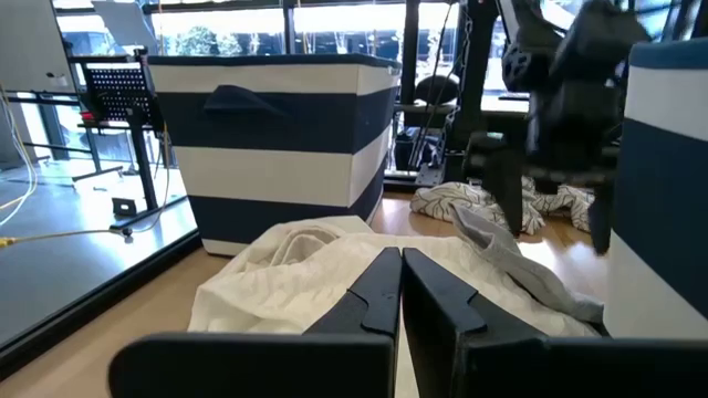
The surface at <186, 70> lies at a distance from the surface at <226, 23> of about 3343 mm.
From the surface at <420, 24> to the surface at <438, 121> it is 306 mm.
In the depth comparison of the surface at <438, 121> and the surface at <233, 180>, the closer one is the surface at <233, 180>.
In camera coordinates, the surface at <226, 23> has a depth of 3215 mm.
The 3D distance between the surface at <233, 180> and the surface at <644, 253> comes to 396 mm.
